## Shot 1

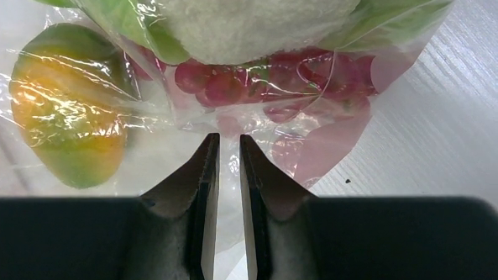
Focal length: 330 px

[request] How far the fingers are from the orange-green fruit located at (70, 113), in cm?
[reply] Approximately 9.0 cm.
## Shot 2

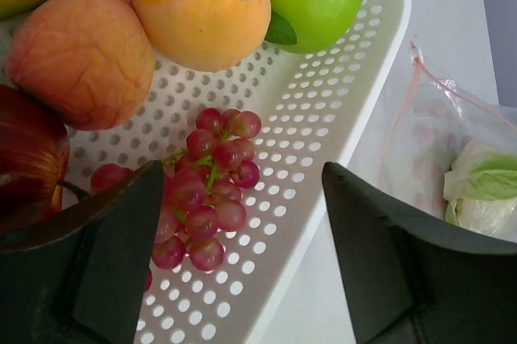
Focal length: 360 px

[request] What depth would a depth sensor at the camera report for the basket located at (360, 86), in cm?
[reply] Approximately 23.4 cm.
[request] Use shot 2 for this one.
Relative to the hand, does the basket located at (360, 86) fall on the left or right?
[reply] Right.
